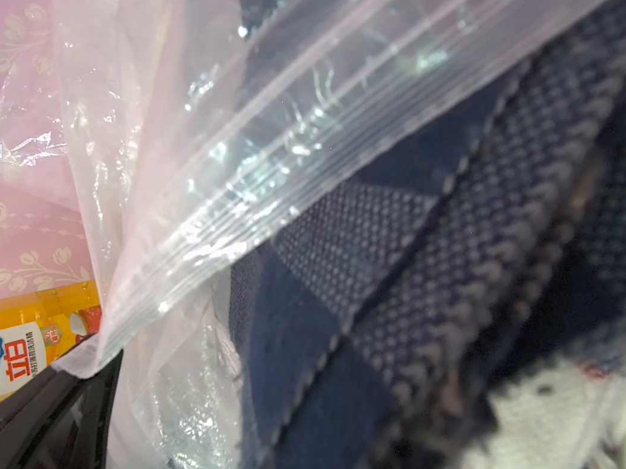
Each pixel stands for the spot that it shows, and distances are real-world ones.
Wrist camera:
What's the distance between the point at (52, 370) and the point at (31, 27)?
49.6 centimetres
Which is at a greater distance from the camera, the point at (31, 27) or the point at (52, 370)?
the point at (31, 27)
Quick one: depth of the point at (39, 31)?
48.4 centimetres
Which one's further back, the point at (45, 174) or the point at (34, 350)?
the point at (45, 174)
